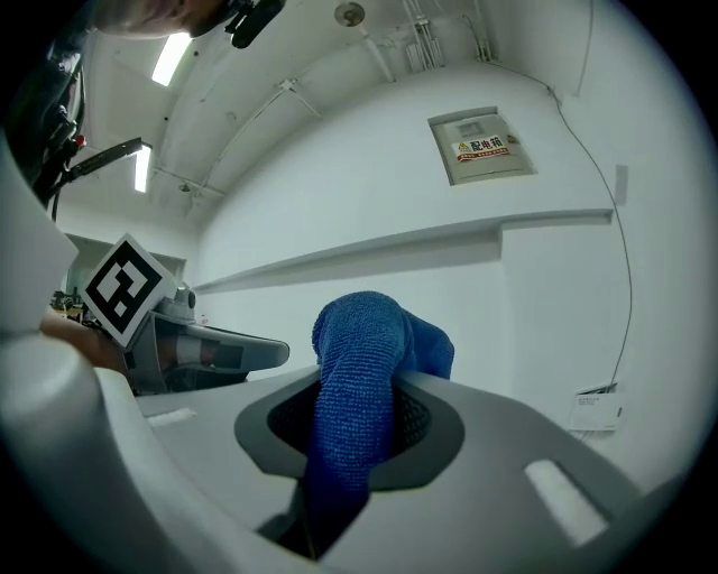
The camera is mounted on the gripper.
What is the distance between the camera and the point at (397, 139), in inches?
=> About 34.1 inches.
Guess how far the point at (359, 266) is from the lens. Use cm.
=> Around 110.0 centimetres.
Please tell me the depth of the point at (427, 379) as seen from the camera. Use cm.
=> About 7.8 centimetres from the camera.
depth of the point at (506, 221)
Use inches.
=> Roughly 23.6 inches from the viewpoint.
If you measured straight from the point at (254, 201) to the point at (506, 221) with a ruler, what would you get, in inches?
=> It comes to 92.2 inches.
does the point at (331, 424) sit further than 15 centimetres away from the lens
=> nope
